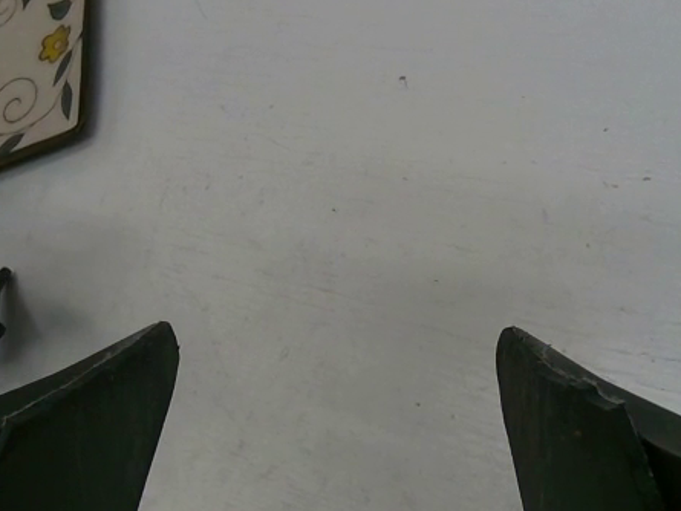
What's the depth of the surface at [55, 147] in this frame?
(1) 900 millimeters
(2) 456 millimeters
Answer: 2
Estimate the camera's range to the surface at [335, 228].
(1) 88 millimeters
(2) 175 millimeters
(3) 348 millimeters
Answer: 3
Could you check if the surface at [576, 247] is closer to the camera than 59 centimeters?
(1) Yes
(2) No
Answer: 1
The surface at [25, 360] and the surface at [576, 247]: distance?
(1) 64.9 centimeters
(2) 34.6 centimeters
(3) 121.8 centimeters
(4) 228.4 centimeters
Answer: 2
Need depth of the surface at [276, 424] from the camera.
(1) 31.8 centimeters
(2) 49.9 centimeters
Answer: 1
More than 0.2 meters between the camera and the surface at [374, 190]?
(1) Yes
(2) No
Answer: 1
